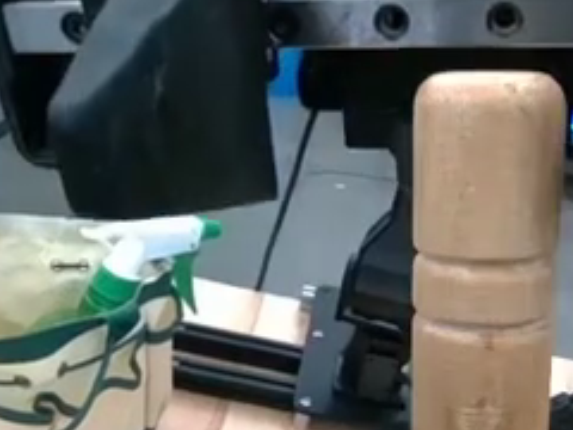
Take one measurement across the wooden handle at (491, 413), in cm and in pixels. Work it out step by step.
Actual span ~ 1.6 cm
Edges: (410, 410), (546, 416)
Span in pixels = sqrt((546 - 410)**2 + (416 - 410)**2) = 136 px
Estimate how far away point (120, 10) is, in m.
0.098
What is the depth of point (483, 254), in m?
0.085
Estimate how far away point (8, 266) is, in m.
0.525
